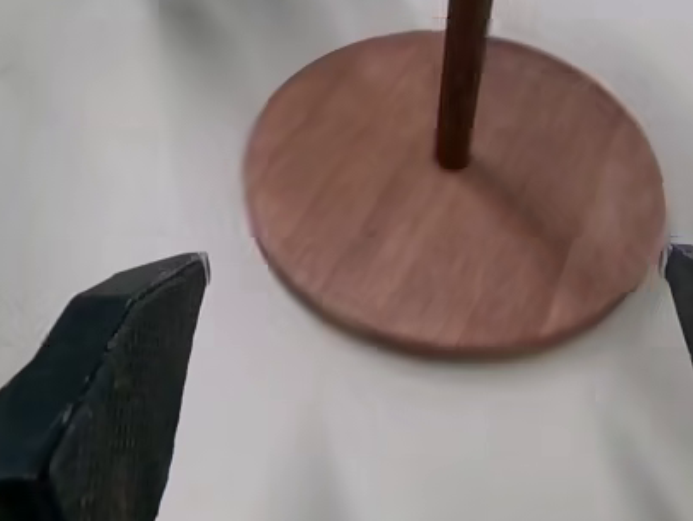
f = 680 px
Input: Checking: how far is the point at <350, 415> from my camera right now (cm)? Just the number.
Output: 19
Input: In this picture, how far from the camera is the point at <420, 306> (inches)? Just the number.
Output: 8
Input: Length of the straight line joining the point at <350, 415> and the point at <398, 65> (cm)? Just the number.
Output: 14
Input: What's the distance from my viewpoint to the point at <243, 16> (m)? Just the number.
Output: 0.29
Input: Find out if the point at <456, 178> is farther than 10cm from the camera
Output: Yes
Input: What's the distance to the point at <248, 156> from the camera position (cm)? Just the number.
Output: 24
